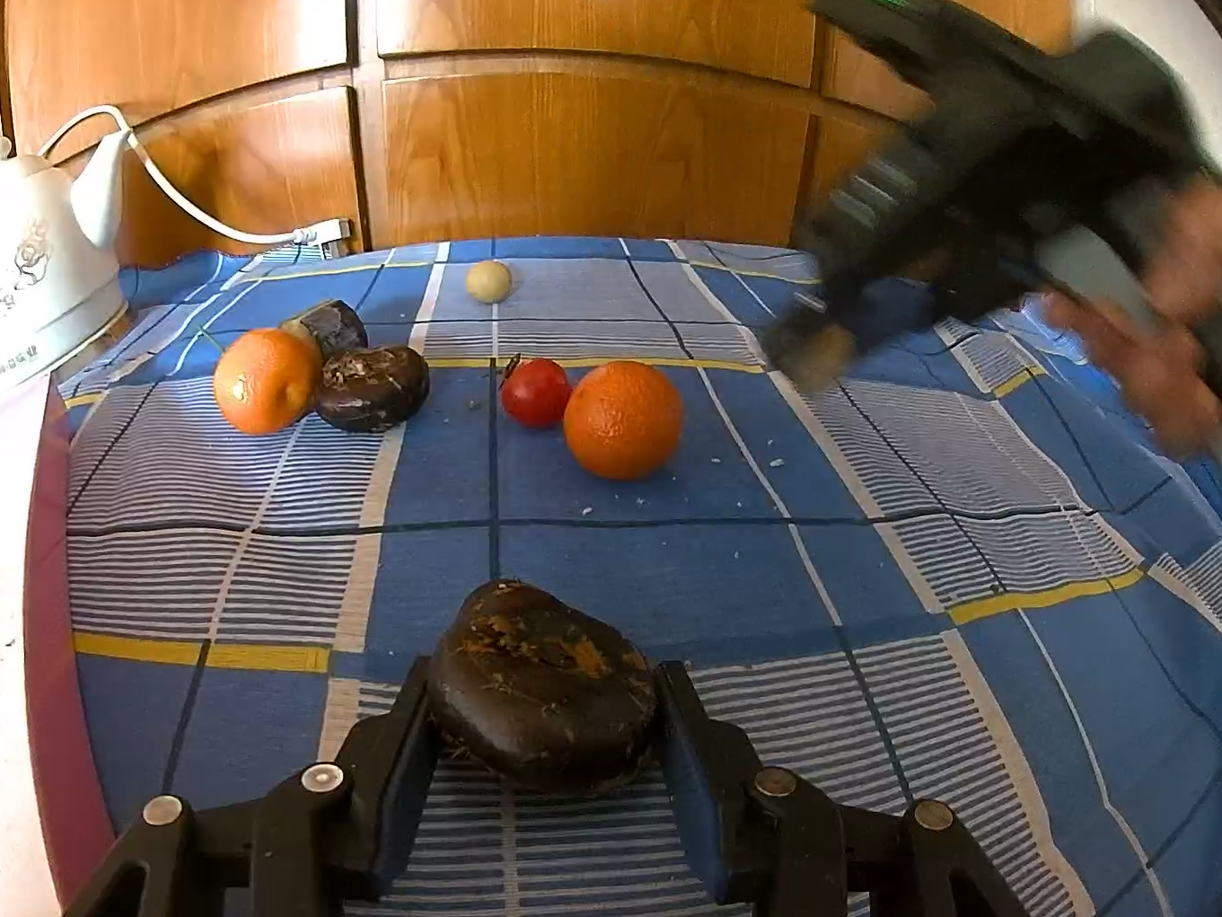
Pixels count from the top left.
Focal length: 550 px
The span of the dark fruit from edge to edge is 4.4 cm.
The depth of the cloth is 16.0 cm.
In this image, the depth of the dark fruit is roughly 9.3 cm.
